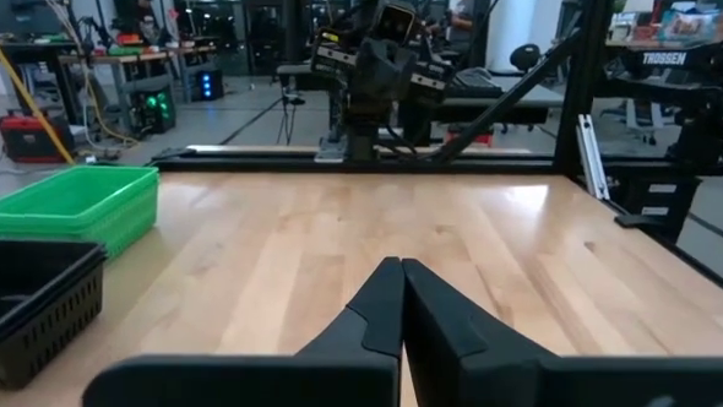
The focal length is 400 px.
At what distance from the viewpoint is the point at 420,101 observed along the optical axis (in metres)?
0.537

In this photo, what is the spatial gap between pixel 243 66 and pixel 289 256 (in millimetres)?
4541

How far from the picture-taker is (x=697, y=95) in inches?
26.14

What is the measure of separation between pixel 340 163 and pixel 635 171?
20.50 inches

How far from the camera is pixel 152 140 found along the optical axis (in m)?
3.516

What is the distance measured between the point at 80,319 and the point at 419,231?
355mm

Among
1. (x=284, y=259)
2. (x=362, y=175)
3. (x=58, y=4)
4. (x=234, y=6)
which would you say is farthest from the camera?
(x=234, y=6)

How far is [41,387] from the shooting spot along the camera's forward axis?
0.895ft

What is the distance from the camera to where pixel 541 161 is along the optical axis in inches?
28.03

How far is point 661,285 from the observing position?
0.387 meters

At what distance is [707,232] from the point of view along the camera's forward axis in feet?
7.357

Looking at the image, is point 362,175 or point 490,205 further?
point 362,175

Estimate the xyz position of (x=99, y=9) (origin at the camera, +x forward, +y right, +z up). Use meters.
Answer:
(3.492, -2.307, 1.712)

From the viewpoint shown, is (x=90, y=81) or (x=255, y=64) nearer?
(x=90, y=81)

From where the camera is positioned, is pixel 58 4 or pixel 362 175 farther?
pixel 58 4

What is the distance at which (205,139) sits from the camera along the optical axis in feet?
10.936

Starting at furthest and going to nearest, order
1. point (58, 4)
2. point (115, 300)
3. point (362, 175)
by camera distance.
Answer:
point (58, 4) > point (362, 175) > point (115, 300)

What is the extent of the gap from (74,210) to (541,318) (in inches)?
21.24

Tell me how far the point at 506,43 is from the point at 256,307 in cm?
440.8

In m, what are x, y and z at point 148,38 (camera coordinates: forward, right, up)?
(3.783, -2.030, 1.572)

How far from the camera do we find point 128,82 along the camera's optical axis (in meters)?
3.512

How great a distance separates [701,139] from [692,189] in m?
0.089

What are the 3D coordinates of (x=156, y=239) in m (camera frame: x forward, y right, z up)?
(0.475, -0.247, -0.044)
